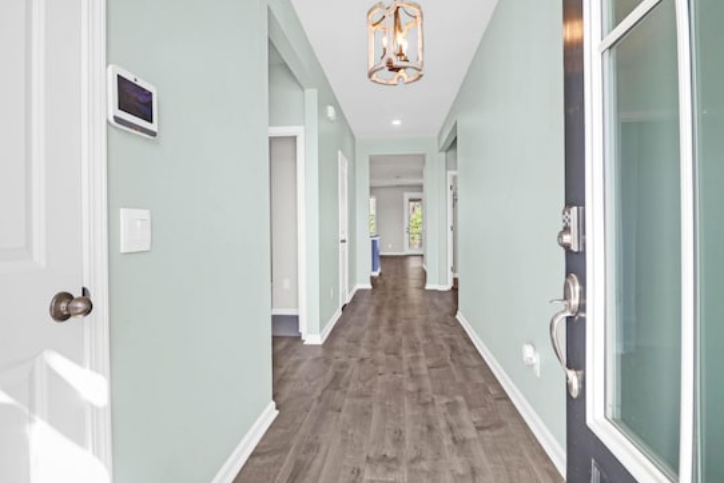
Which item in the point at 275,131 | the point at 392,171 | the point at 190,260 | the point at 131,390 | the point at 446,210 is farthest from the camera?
the point at 392,171

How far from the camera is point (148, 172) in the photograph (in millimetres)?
1123

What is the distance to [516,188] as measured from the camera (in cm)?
234

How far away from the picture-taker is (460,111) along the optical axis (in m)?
4.26

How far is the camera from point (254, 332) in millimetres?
1999

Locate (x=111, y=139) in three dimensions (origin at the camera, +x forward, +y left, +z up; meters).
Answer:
(0.96, 0.61, 0.25)

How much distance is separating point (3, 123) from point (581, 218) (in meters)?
1.08

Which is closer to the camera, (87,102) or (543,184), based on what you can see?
(87,102)

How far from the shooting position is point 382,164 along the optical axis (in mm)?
8721

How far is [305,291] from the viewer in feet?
11.9

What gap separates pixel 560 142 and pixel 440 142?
15.5 ft

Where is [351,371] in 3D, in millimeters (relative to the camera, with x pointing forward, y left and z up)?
(2969, 76, -947)

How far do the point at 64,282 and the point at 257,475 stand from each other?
4.20 feet

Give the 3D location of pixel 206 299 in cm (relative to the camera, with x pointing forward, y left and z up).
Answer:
(147, 57, -21)

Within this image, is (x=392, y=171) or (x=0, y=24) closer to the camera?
(x=0, y=24)

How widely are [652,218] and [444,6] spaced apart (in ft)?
8.34

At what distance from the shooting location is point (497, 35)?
2.68 m

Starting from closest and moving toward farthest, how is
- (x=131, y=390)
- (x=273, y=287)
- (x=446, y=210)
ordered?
(x=131, y=390)
(x=273, y=287)
(x=446, y=210)

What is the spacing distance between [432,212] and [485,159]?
142 inches

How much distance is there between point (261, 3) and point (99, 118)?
4.89 feet

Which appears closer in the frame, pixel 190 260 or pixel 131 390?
pixel 131 390

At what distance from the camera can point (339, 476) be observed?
1.72 metres

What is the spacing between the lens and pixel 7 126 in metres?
0.70
